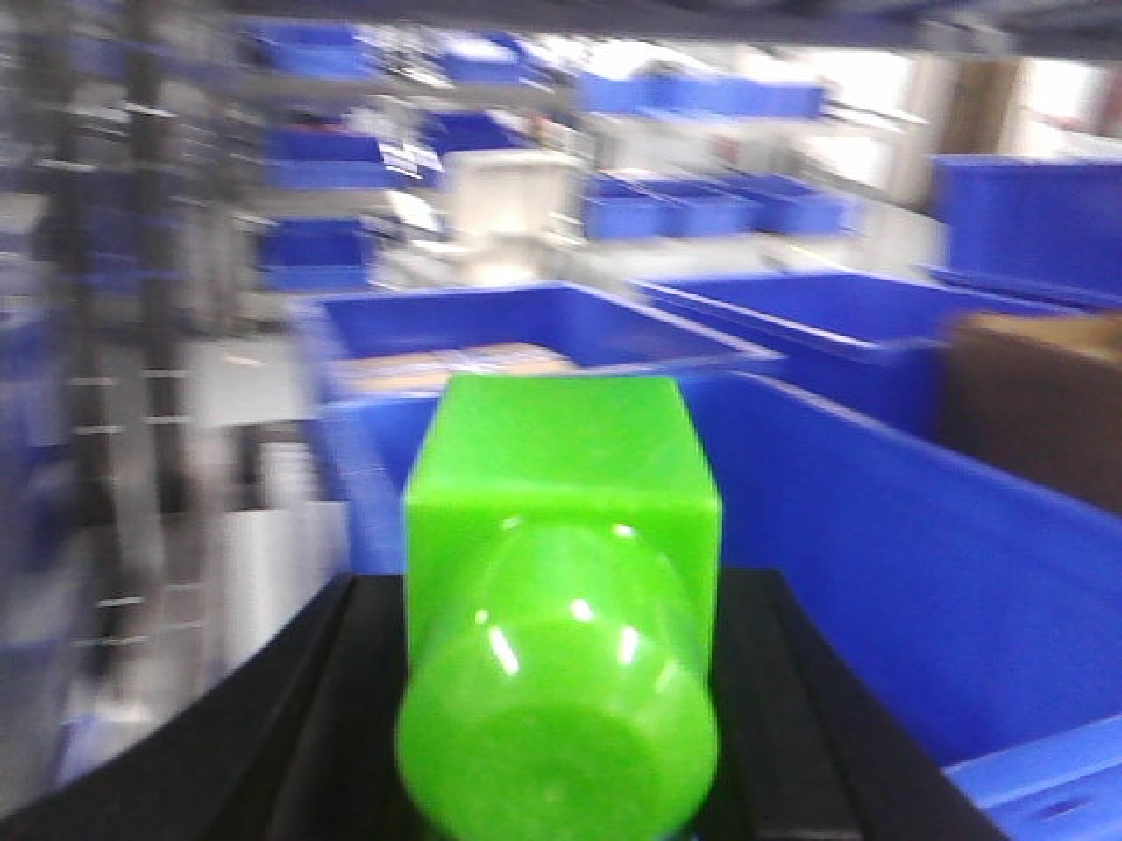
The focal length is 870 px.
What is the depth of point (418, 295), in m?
1.049
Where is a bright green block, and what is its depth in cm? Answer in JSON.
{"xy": [561, 475], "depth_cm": 9.1}
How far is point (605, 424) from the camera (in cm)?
10.6
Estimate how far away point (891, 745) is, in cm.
7.9
